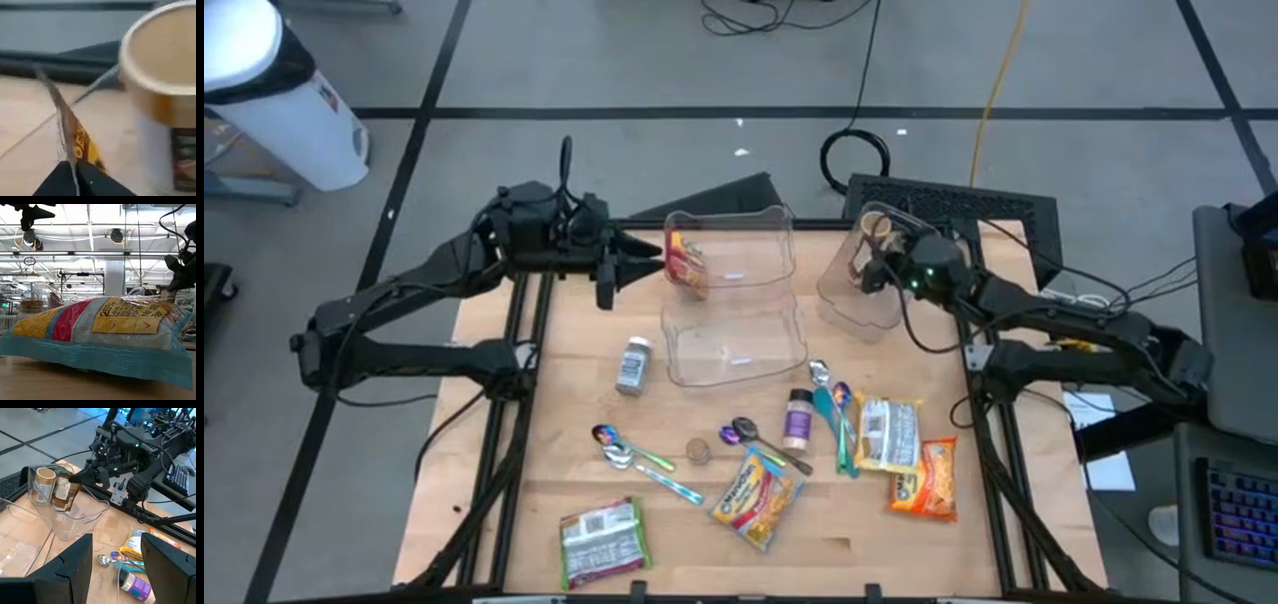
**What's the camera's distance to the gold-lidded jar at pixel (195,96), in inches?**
5.5

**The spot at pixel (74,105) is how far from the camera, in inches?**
11.6

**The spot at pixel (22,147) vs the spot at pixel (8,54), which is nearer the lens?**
spot at pixel (22,147)

